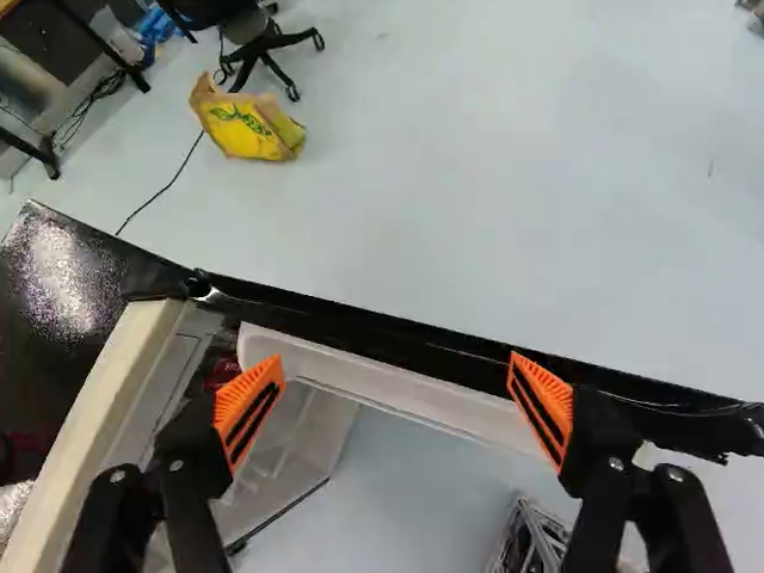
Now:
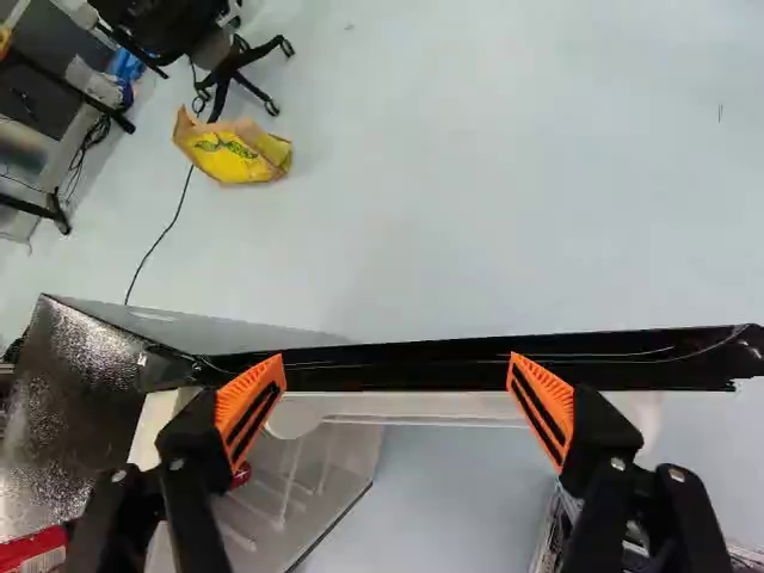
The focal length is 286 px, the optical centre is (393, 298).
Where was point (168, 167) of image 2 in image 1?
[176, 131]
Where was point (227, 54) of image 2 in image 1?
[259, 34]
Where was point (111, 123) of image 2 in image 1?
[126, 79]
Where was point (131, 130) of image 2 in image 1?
[146, 90]
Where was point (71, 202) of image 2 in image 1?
[65, 148]
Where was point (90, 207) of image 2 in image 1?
[84, 156]
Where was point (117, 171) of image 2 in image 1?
[121, 126]
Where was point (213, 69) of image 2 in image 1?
[242, 45]
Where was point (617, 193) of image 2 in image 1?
[609, 229]
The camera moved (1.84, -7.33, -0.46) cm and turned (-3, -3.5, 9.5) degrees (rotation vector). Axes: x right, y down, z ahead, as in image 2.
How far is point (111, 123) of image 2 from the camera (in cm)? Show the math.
In image 1: (126, 79)
Lens distortion: too large to triangulate
Depth ≈ 209.6 cm
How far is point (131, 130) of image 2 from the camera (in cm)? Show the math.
In image 1: (146, 90)
Lens distortion: too large to triangulate
Depth ≈ 196.6 cm
